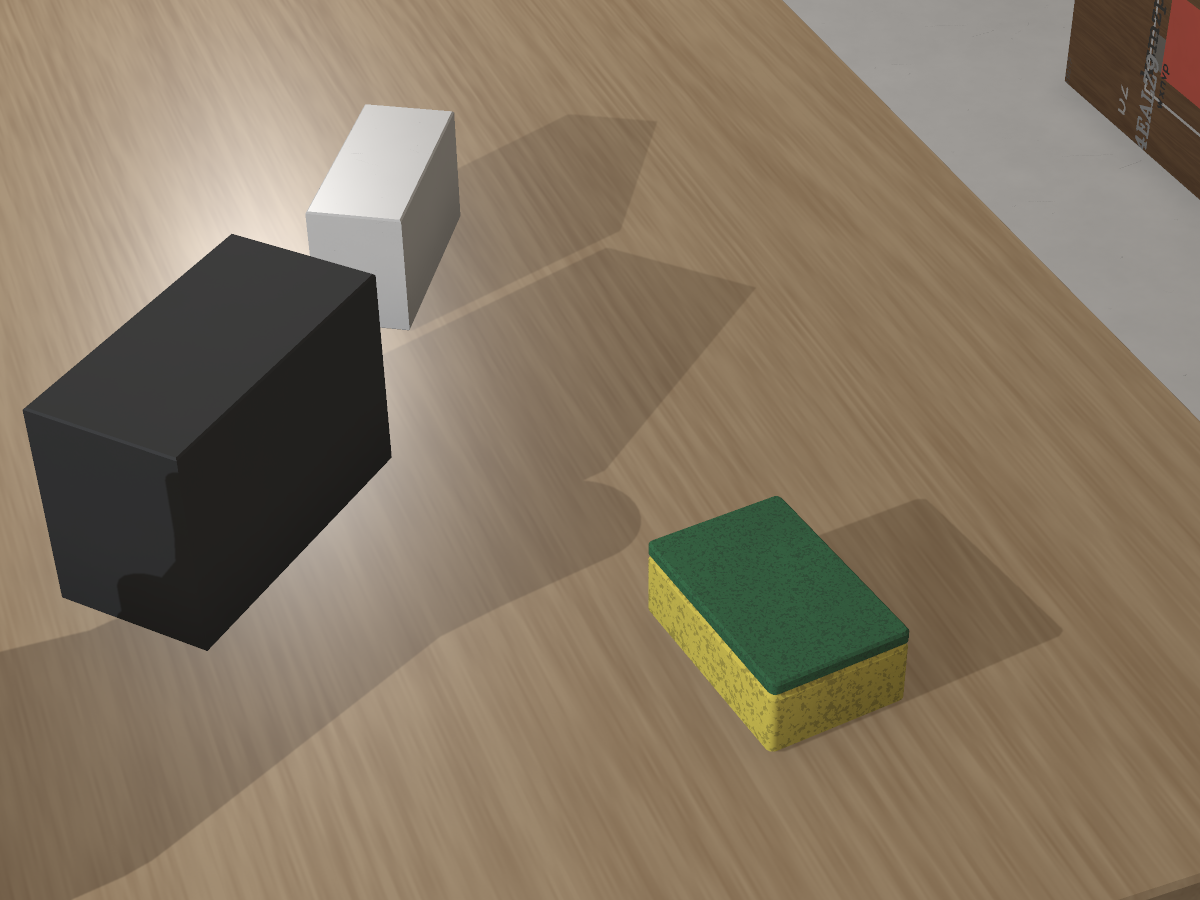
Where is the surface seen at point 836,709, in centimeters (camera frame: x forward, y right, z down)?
(79.8, 8.3, 9.1)

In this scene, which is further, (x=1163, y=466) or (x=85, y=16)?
(x=85, y=16)

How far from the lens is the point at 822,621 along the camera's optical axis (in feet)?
2.62

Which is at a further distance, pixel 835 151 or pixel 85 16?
pixel 85 16

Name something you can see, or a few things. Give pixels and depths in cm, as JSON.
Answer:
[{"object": "sponge", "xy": [777, 622], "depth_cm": 79.9}]

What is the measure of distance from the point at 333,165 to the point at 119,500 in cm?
24.5

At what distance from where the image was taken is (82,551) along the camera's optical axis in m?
0.84

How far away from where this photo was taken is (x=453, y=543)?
88.9 centimetres

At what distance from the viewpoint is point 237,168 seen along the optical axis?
3.664ft

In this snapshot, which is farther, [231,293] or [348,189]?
[348,189]

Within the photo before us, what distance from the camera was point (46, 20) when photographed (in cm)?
124.4

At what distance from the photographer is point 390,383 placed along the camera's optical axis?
973 millimetres

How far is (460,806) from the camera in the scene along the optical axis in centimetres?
77.9

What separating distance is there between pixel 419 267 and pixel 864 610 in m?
0.30

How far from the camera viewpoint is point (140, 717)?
815 millimetres

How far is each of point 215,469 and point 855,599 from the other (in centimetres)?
23.2

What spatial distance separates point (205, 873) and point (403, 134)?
393mm

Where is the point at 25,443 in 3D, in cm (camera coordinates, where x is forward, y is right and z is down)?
(94.4, -23.8, -0.3)
